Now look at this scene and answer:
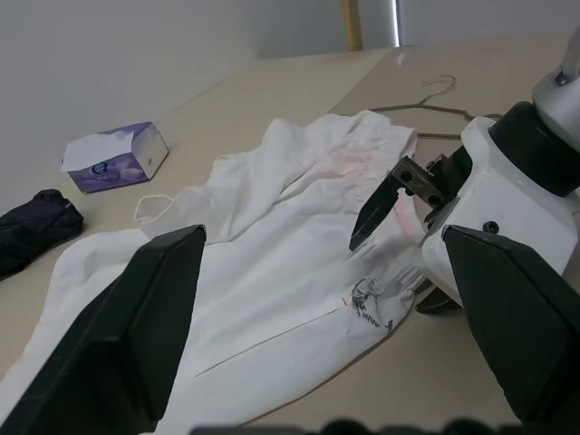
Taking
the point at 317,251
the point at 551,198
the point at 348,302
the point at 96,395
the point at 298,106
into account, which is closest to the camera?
the point at 96,395

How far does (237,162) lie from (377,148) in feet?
0.590

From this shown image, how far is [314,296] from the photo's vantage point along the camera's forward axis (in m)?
0.260

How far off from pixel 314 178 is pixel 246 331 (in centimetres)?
18.6

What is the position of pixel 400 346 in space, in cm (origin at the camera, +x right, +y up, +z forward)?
(7.0, -8.1, 22.2)

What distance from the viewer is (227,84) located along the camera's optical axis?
32.73 inches

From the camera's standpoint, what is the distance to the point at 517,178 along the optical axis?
164mm

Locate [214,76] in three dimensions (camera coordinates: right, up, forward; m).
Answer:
(-0.176, 0.337, 0.840)

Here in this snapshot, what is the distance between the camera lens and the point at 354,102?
1.854 ft

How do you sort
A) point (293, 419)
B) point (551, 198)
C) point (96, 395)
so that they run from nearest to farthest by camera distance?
1. point (96, 395)
2. point (551, 198)
3. point (293, 419)

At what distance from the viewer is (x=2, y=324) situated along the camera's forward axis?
35.2 cm

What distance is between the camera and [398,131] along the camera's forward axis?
0.421 meters

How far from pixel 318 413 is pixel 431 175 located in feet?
0.509

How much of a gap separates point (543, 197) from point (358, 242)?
0.384ft

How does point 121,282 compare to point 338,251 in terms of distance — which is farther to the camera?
point 338,251

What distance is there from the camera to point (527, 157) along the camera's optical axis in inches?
6.58

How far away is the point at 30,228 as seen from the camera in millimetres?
417

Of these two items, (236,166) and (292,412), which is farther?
(236,166)

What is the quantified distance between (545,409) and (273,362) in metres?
0.178

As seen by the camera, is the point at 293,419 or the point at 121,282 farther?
the point at 293,419

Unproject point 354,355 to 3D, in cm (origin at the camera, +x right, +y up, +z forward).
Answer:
(4.1, -8.5, 21.8)

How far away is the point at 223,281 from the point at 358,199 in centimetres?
14.1

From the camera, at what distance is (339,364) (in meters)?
0.214
